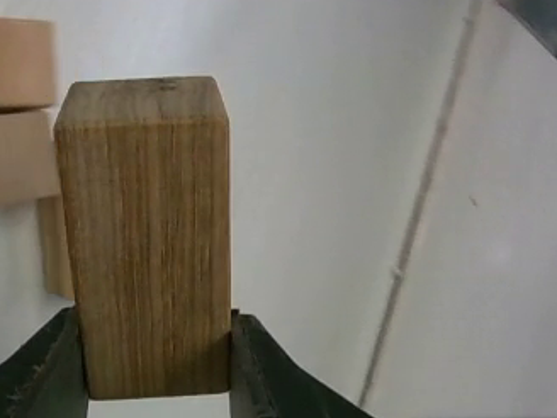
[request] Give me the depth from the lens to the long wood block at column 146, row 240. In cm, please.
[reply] 11.9 cm
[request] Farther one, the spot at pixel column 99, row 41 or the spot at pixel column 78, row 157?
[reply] The spot at pixel column 99, row 41
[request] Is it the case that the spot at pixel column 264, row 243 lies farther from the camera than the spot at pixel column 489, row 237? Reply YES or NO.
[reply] NO
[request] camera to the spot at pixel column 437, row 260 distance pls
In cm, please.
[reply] 40.9 cm
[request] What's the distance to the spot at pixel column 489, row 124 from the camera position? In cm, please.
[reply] 43.7 cm
